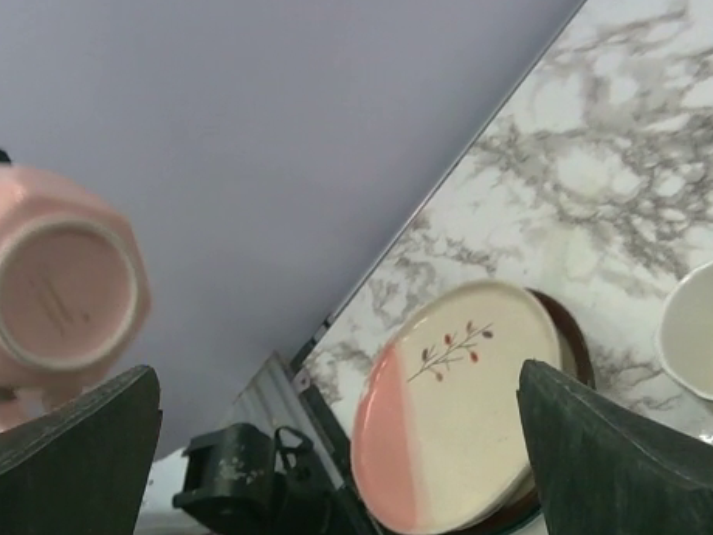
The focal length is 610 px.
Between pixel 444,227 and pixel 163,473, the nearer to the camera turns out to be pixel 163,473.
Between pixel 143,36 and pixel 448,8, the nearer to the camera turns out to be pixel 143,36.
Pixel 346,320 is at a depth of 29.3 in.
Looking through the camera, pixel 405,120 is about 30.8 in away.
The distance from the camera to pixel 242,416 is 31.4 in.
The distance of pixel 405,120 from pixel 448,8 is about 5.6 in.
